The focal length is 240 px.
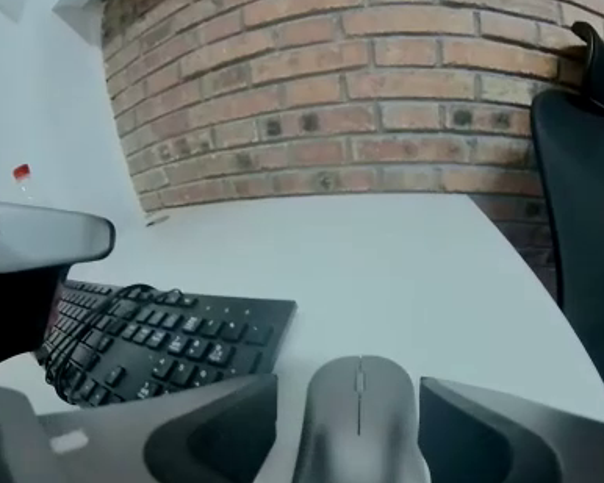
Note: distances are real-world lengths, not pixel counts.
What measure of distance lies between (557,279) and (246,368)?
391 mm

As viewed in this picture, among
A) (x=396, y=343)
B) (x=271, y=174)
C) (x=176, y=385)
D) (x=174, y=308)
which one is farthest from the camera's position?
(x=271, y=174)

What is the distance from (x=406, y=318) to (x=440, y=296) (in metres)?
0.04

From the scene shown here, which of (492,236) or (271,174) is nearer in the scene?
(492,236)

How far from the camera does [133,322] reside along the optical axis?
0.616ft

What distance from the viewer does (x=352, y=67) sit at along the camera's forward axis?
0.38 meters

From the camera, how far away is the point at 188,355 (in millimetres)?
143

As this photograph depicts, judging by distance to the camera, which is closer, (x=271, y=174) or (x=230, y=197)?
(x=271, y=174)

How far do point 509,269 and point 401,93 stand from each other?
353 mm

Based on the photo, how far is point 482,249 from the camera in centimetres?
23.0

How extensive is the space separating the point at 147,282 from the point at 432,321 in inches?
13.92

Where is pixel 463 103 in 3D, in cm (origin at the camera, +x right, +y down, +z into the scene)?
(27.6, -25.8, 33.7)

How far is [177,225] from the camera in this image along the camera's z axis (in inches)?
20.11

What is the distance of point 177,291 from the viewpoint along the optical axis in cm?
21.4

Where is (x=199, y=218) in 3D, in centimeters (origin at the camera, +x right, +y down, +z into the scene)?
(-22.7, -5.4, 52.3)

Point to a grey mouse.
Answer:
(354, 455)

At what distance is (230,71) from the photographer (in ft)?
1.48

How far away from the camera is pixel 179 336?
0.16 meters
